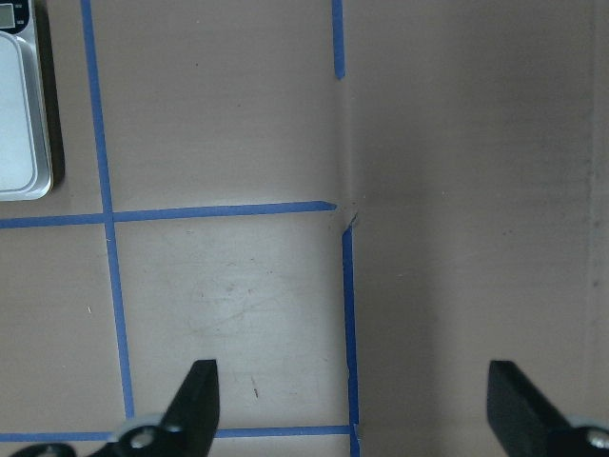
the depth at the spot at <553, 55>, in cm? 41.1cm
the depth at the spot at <162, 46>, in cm? 41.8cm
the depth at the spot at <420, 100>, in cm? 42.0cm
the depth at the spot at <485, 129>, in cm? 42.2cm
the depth at the spot at <3, 53>, in cm? 39.9cm
the depth at the spot at <61, 109>, in cm? 42.9cm
What depth does the camera see the spot at <44, 372> at, in cm? 46.9cm
